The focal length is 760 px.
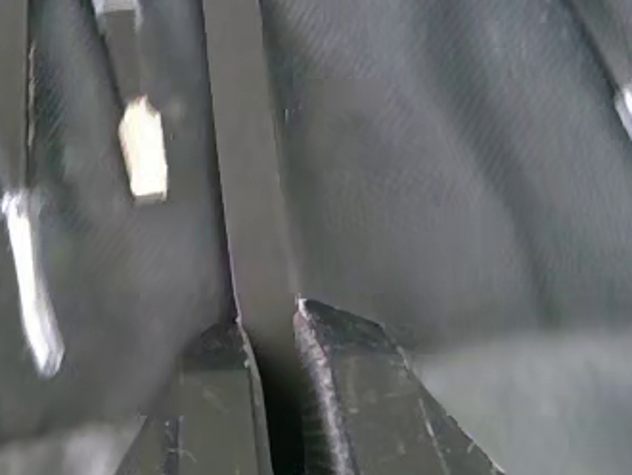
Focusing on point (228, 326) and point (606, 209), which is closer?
point (228, 326)

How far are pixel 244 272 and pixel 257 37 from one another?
3.6cm

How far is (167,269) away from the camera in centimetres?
10.1

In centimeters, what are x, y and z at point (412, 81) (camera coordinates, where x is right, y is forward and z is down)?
(1.4, 11.5, -2.3)

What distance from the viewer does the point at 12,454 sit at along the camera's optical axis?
9.5cm

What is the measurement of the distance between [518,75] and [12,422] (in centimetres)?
9.4

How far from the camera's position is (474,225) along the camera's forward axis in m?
0.114

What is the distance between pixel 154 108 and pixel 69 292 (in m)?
0.032

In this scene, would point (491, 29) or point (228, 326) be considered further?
point (491, 29)

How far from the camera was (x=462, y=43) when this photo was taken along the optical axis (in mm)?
127

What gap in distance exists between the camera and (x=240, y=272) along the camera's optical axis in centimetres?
10.0

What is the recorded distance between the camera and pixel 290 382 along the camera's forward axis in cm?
9.3

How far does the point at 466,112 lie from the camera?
0.124m

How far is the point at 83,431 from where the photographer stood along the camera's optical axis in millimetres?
96

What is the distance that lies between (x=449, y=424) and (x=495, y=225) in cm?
5.2

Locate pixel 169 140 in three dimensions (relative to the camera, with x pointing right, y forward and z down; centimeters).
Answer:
(-2.2, 11.3, -1.5)

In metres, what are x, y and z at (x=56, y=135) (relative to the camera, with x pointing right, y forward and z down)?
(-0.039, 0.110, -0.016)

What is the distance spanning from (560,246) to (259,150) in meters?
0.050

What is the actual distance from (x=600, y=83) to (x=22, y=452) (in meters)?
0.106

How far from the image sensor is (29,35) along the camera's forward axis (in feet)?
0.366
